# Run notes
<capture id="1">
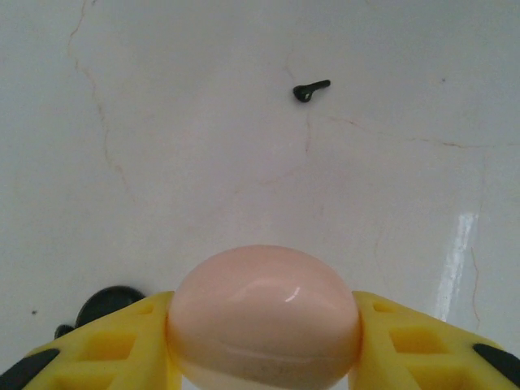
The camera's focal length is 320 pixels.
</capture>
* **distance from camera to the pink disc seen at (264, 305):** 6.7 centimeters
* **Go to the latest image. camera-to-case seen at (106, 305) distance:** 20.2 centimeters
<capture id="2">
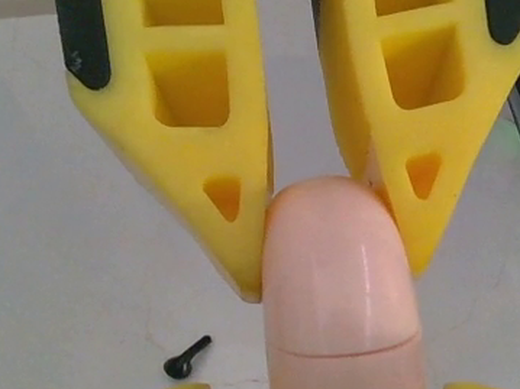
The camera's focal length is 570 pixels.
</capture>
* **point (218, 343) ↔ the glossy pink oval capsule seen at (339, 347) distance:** 29.7 centimeters
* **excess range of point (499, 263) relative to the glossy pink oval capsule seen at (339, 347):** 28.8 centimeters
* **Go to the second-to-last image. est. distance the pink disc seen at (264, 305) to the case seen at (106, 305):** 17.3 centimeters
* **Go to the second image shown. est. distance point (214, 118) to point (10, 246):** 38.8 centimeters
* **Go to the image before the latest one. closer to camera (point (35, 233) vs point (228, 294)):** point (228, 294)
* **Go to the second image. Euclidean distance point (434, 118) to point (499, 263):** 31.1 centimeters
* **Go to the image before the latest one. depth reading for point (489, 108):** 25.0 centimeters
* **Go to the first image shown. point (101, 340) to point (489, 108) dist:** 29.8 centimeters
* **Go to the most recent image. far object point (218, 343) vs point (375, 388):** point (218, 343)
